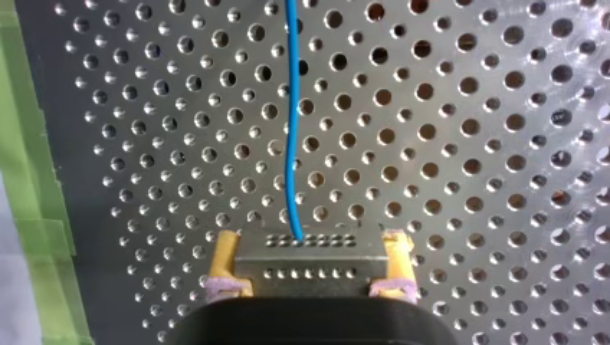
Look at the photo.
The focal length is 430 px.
Q1. Which one is more distant from the lens: the spot at (169, 170) or the spot at (501, 117)?
A1. the spot at (169, 170)

Q2. Which one is more distant from the lens: the spot at (46, 88) or the spot at (432, 148)?
A2. the spot at (46, 88)

Q3. What distance is the spot at (210, 89) from the camera at in m?
A3. 0.235 metres

Q4. How far away does the spot at (501, 61) sit from the point where this was shot in m?
A4. 0.201 metres

